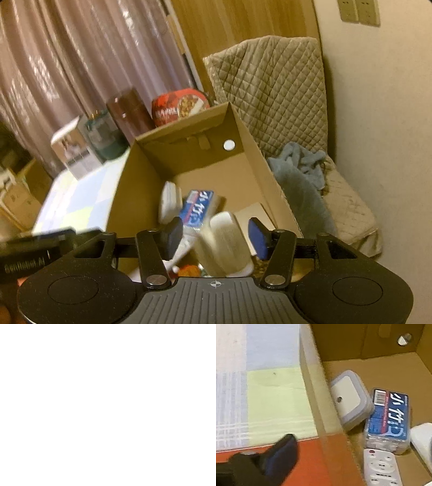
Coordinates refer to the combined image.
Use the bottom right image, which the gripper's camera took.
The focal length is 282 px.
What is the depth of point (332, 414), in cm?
22.6
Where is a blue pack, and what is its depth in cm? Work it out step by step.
Pixel: (388, 421)
Edge pixels: (368, 417), (409, 426)
Apparent span = sqrt((409 - 368)^2 + (426 - 417)^2) = 42 px
Real span ≈ 5.1 cm
Distance from the camera = focal length * real span / apparent span = 282 * 5.1 / 42 = 34.2 cm
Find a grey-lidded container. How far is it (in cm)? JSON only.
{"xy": [350, 397], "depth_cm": 33.7}
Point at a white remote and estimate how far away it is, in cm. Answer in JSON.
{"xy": [385, 480], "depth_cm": 28.1}
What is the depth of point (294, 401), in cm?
38.3
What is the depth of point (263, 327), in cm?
48.7
